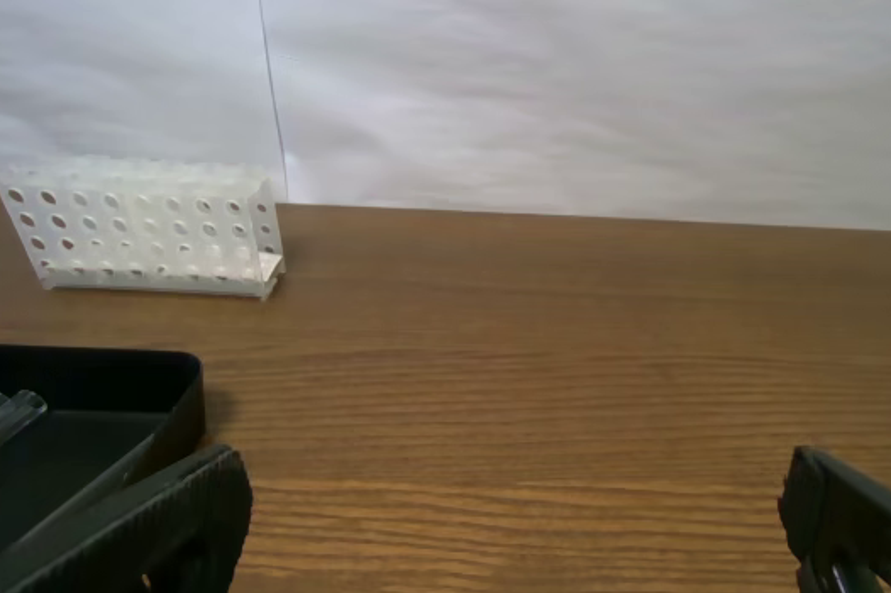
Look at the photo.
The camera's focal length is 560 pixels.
**In an unaltered print of this photo, which half, right or left, should you tell a friend to check for the rack at (x=144, y=227)?**
Left

**From the camera's own point of view, is the tray at (x=77, y=432) toward its left or right?**
Left

